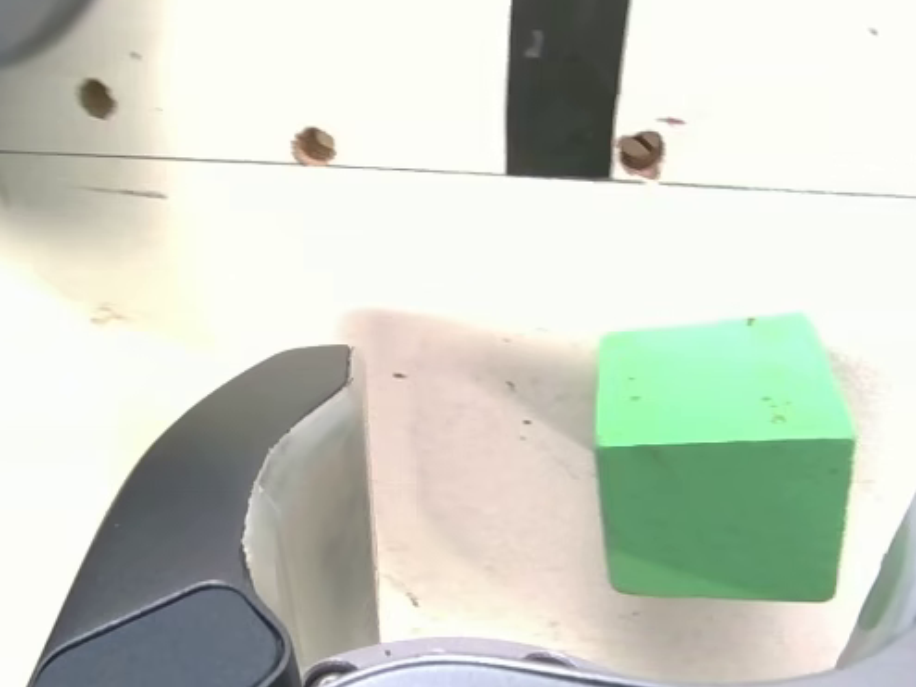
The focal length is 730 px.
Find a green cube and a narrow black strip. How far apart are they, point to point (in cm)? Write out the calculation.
Green cube: pixel (724, 450), depth ~ 12.2 cm
Narrow black strip: pixel (570, 71), depth ~ 12.9 cm
Difference in the image plane ~ 7.2 cm
Depth difference = 12.9 - 12.2 = 0.7 cm
Total distance = sqrt(difference in the image plane**2 + depth difference**2) = sqrt(7.2**2 + 0.7**2) = 7.2 cm
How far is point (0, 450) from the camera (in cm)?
24.9
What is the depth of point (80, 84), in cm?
15.8
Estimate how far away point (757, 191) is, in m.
0.132
